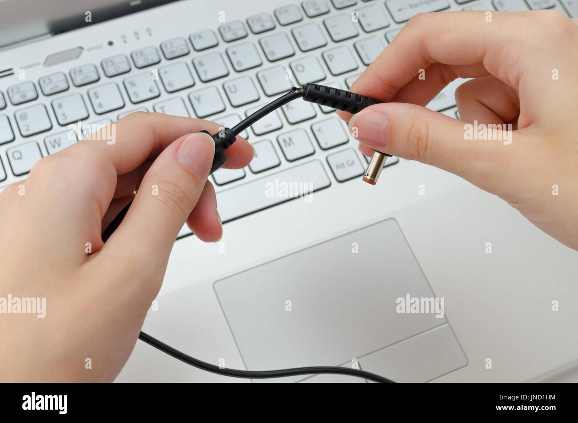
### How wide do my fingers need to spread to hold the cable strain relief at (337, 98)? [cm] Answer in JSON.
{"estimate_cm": 0.8}

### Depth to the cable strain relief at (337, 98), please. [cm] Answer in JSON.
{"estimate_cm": 26.4}

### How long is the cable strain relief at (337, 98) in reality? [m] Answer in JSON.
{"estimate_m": 0.030}

